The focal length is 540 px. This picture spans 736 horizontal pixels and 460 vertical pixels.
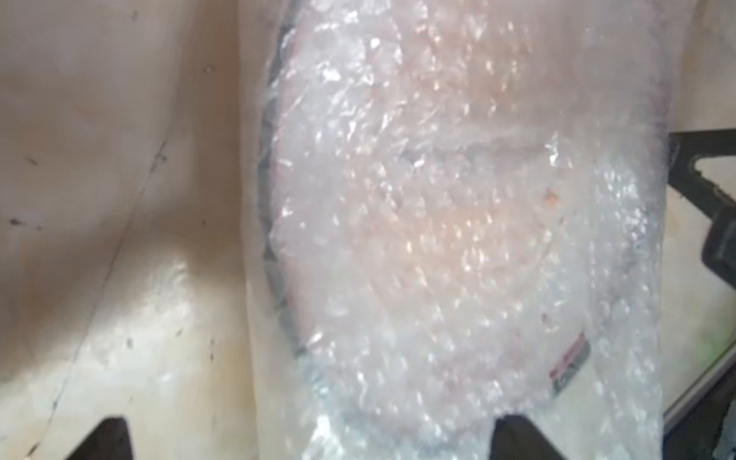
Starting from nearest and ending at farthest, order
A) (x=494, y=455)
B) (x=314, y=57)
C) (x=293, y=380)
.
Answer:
1. (x=494, y=455)
2. (x=314, y=57)
3. (x=293, y=380)

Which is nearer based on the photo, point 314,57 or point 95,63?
point 95,63

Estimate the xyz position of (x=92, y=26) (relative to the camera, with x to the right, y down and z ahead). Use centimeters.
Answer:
(-5.7, -3.9, 10.2)

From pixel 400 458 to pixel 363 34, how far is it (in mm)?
114

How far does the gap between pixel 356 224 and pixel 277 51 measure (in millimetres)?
47

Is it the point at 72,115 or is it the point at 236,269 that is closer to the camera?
the point at 72,115

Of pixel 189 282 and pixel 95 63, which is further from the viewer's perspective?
pixel 189 282

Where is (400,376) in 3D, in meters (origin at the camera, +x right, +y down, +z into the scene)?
(0.008, 0.037, 0.164)

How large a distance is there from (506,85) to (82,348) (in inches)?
4.83

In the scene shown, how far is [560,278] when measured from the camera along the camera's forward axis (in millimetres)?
190

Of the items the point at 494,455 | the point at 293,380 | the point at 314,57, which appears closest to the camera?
the point at 494,455

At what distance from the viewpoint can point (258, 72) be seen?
0.404 ft

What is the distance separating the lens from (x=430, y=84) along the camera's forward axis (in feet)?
0.45

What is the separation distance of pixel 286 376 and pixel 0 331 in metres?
0.07

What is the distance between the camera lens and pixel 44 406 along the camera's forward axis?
0.385 feet

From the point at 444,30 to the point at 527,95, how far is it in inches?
1.45

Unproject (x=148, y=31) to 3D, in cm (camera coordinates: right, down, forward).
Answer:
(-4.8, -4.0, 10.8)

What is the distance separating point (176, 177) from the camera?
121 millimetres

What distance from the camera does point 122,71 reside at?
10.8cm

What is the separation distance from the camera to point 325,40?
12.5 cm

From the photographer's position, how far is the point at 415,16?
0.13 meters

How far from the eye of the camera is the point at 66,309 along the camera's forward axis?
0.11 metres

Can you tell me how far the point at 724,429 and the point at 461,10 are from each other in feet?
1.05
